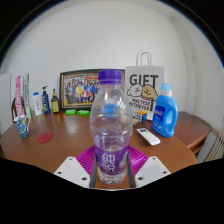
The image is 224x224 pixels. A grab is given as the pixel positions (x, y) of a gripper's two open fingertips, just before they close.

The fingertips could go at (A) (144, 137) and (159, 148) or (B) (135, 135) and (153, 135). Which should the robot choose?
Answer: B

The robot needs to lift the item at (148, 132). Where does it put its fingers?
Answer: [[141, 142], [161, 142]]

